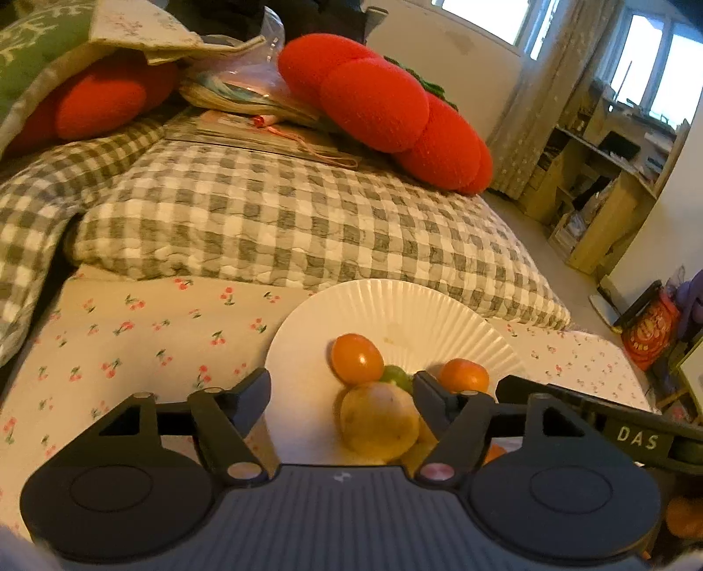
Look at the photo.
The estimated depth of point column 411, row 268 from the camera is 31 cm.
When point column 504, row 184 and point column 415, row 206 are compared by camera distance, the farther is point column 504, row 184.
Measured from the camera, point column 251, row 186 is 28 cm away.
